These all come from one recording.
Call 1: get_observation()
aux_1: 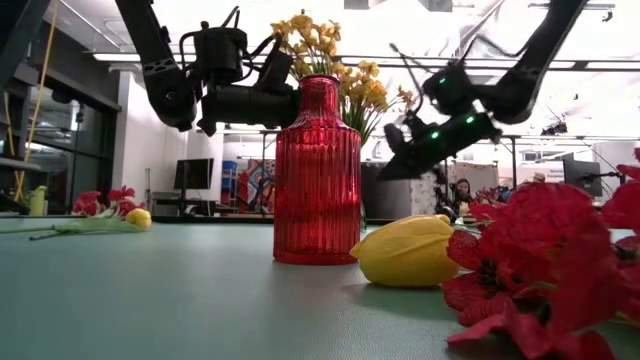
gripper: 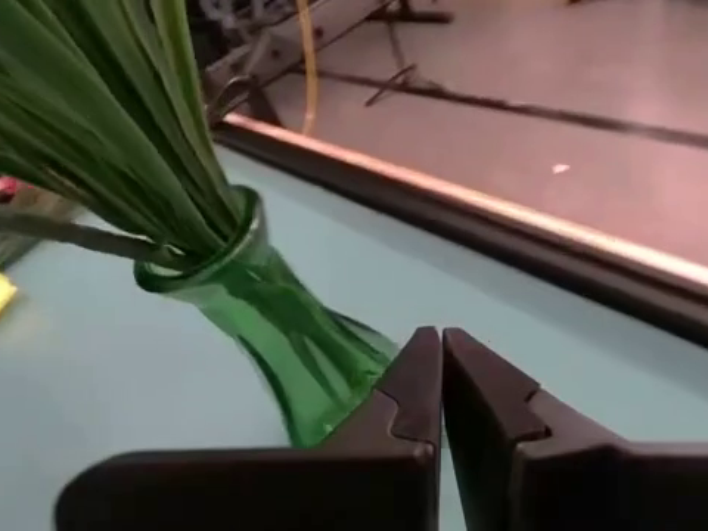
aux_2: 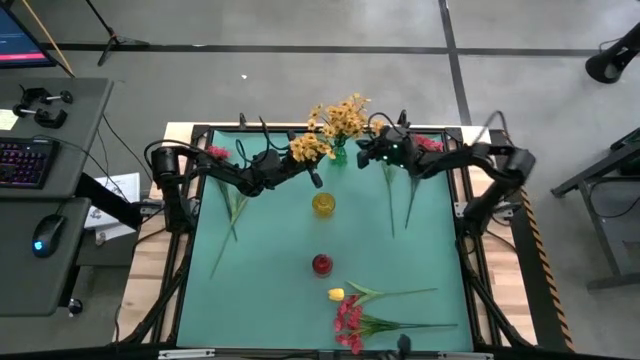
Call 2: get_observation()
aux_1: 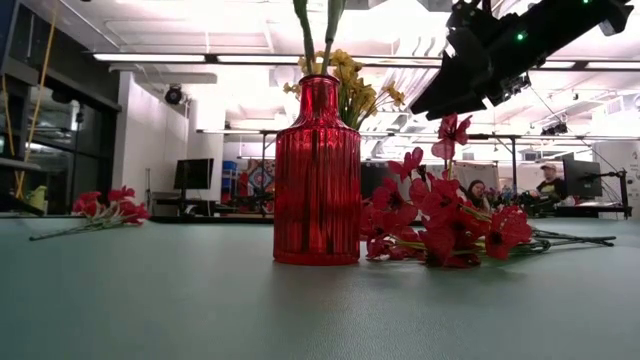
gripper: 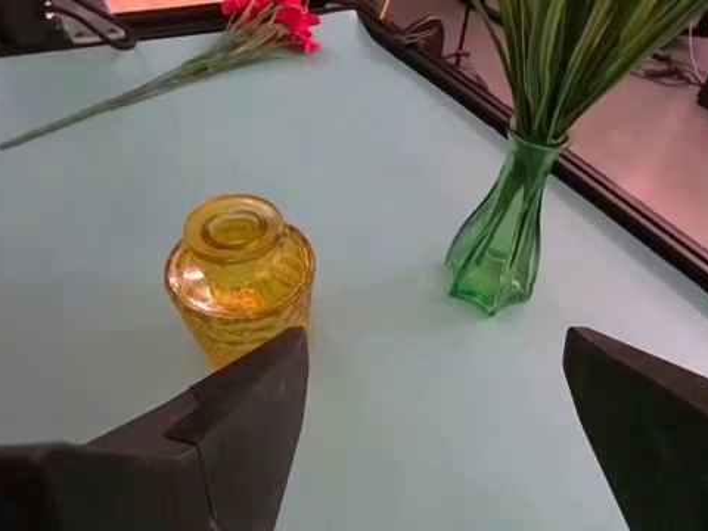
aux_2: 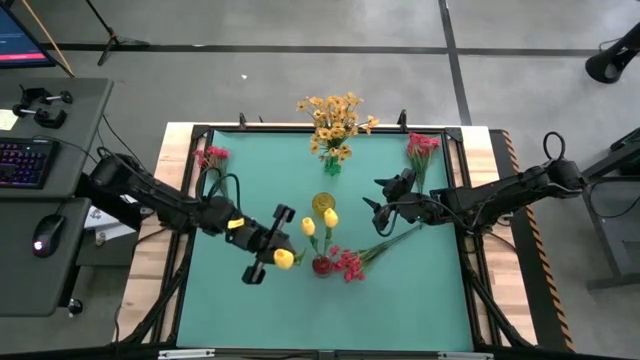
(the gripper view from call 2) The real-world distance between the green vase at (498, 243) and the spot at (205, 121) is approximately 313 mm.
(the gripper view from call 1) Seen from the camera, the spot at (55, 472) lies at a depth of 264 mm.
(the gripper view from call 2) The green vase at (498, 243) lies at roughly 291 mm from the camera.
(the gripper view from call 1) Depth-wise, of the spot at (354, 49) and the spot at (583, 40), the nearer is the spot at (583, 40).
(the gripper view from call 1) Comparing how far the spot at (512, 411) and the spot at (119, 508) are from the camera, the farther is the spot at (512, 411).
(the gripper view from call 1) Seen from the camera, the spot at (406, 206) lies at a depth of 291 mm.
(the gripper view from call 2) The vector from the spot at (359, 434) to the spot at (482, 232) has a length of 142 mm.
